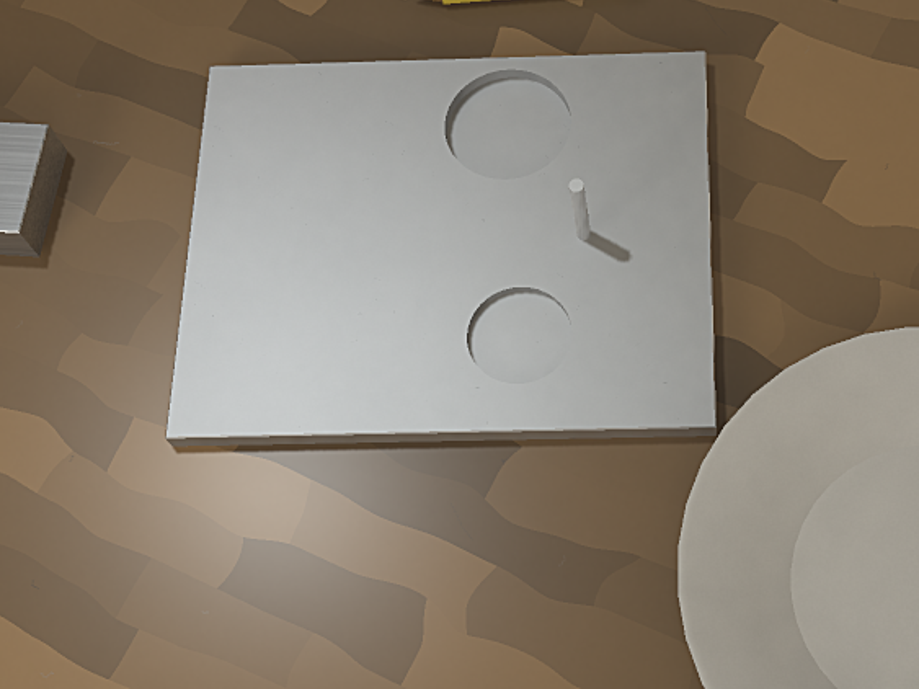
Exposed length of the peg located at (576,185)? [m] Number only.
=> 0.038
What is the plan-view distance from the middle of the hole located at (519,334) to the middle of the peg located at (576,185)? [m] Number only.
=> 0.047
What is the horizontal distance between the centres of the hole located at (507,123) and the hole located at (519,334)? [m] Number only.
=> 0.091
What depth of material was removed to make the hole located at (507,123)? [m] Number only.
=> 0.006
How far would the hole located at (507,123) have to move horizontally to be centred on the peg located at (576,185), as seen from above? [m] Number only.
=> 0.058
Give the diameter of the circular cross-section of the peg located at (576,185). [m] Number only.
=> 0.005
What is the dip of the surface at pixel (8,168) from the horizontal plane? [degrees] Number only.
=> 0
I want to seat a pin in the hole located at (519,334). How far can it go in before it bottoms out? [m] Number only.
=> 0.004
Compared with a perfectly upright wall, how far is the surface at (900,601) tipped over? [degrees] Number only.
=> 90
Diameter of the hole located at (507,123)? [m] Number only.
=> 0.050
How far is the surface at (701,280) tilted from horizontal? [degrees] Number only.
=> 0
